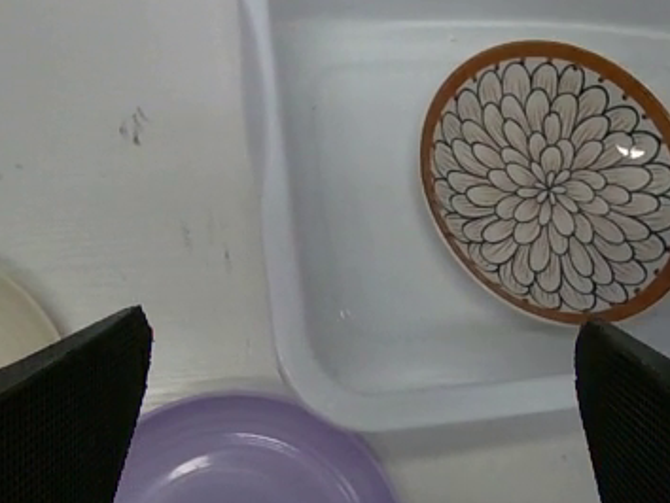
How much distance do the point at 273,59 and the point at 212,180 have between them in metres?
0.143

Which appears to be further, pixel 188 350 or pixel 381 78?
pixel 381 78

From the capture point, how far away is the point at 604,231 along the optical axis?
506 millimetres

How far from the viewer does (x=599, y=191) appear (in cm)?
51.5

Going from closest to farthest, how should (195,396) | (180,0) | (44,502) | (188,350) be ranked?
(44,502) < (195,396) < (188,350) < (180,0)

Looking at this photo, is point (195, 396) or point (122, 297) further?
point (122, 297)

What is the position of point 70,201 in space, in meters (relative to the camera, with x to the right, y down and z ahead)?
(-0.160, -0.031, 0.460)

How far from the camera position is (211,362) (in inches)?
17.62

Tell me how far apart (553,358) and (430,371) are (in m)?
0.086

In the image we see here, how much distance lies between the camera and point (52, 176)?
18.20 inches

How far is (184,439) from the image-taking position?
428mm

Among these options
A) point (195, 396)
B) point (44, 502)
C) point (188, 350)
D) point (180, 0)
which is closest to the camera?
point (44, 502)

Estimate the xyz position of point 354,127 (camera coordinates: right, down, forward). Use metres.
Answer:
(0.014, -0.085, 0.507)

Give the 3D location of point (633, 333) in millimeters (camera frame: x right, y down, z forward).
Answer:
(205, 57, 496)

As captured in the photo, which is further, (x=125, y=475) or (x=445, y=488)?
(x=445, y=488)

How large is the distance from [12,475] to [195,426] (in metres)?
0.336

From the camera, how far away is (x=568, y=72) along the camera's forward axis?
0.521 metres

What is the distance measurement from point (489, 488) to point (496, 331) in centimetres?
9.9

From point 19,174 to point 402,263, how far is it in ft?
0.794

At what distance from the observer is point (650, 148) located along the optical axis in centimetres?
51.7

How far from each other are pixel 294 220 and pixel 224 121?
0.184 m

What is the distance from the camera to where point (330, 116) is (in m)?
0.507

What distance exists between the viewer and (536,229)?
1.633 feet
